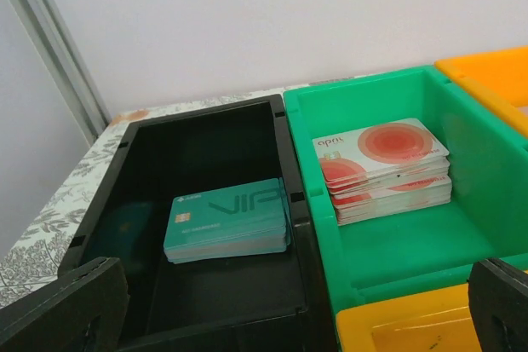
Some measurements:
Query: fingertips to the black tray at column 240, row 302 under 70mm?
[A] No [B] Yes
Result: [A] No
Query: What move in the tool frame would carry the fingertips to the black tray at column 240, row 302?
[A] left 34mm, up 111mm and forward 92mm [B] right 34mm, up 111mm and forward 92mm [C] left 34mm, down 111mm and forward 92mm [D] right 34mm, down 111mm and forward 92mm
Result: [C] left 34mm, down 111mm and forward 92mm
